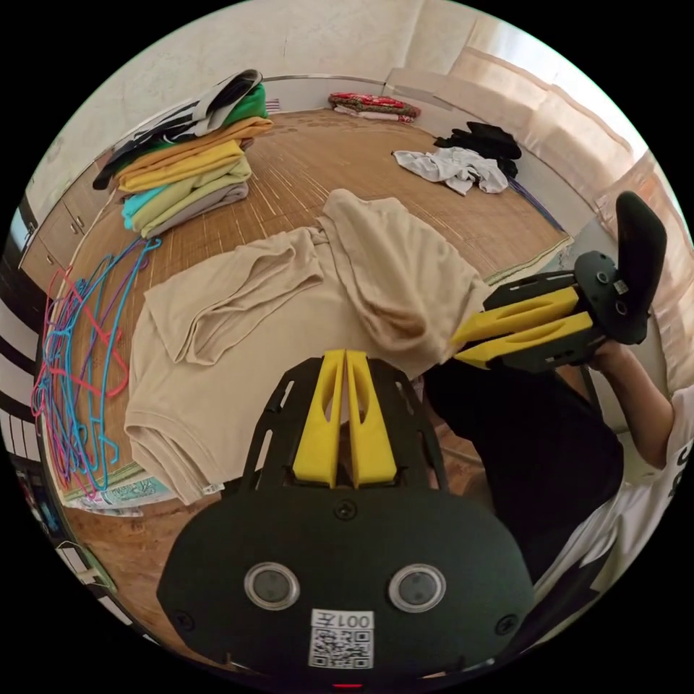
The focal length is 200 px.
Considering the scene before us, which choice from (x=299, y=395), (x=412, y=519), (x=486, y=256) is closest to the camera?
(x=412, y=519)

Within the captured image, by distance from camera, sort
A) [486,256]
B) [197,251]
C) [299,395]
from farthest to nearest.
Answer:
[486,256]
[197,251]
[299,395]

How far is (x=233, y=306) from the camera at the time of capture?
0.684 ft

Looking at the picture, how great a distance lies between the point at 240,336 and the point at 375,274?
175 mm

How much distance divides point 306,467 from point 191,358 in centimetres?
20.0

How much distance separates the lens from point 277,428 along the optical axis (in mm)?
74

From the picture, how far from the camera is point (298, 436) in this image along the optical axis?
0.236 ft

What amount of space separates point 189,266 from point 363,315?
0.968ft

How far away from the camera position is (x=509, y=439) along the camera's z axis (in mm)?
208

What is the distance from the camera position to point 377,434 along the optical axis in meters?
0.073

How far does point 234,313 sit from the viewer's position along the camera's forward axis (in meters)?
0.210

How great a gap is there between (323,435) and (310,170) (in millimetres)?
607

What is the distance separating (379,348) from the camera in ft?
0.708

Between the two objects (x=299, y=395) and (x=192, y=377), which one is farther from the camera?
(x=192, y=377)

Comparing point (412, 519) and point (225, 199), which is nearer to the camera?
point (412, 519)

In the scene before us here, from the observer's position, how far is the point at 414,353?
212mm

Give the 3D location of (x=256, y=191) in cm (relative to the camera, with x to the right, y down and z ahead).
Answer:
(-21.1, -36.3, 34.3)

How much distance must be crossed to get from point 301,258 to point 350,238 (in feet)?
0.269

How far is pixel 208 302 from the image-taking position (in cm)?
20.4

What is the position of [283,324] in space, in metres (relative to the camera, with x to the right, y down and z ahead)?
(-0.072, -0.031, 0.214)

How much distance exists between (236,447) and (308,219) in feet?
1.165

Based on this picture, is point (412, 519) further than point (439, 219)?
No

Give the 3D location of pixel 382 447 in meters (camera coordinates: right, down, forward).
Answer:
(0.012, 0.034, 0.068)
